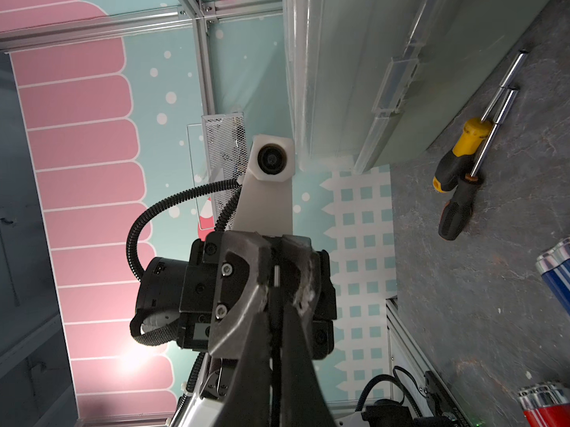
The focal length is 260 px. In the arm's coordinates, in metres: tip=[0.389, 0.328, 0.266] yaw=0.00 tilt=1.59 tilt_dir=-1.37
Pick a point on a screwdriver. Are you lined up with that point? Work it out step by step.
Screwdriver: pixel (457, 210)
Going straight down, the gripper lands: right of the image
Offset right in the image ≈ 0.161 m, after correcting for the viewing angle (in raw pixels, the point is left of the landing spot)
Offset up in the image ≈ -0.211 m
Image right, in the arm's axes = (cos(yaw), sin(yaw)) = (cos(0.00), sin(0.00)) = (1.000, 0.000)
Image up, in the arm's axes = (-sin(yaw), cos(yaw)) = (0.000, 1.000)
Move = offset right · image right + offset up · image up = 0.161 · (1.000, 0.000) + (-0.211) · (0.000, 1.000) = (0.161, -0.211) m
Goal = tip + move = (0.389, 0.328) + (0.161, -0.211) = (0.550, 0.117) m
Length of the move = √(0.161² + (-0.211)²) = 0.265 m
Lined up (within 0.02 m)? 0.265 ≥ 0.02, so no
